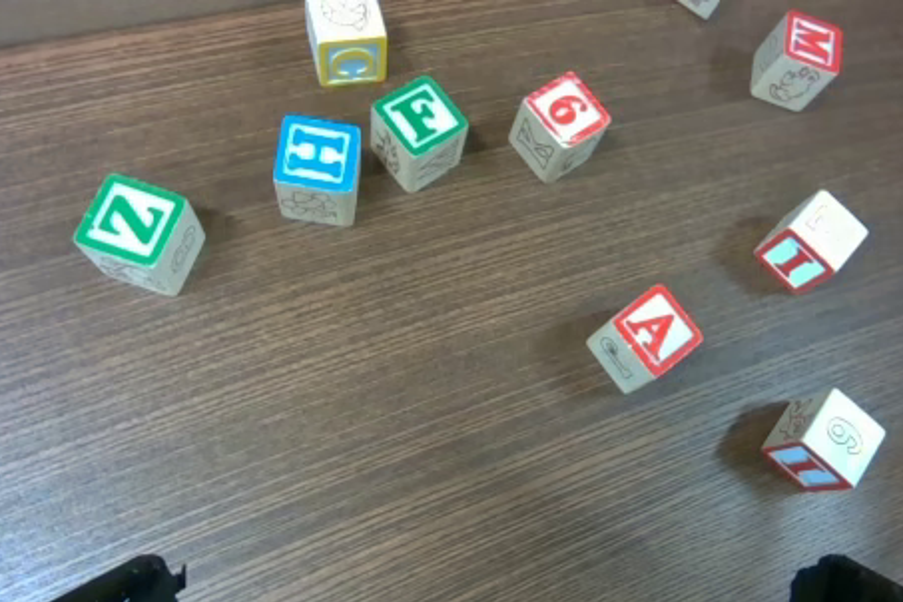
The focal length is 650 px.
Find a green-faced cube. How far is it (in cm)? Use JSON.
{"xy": [419, 120], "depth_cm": 25.8}
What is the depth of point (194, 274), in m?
0.26
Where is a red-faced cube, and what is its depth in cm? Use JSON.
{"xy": [561, 120], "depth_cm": 27.2}
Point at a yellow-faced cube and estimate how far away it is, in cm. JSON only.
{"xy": [351, 66], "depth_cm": 28.0}
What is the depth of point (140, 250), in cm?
22.3
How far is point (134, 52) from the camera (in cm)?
27.4
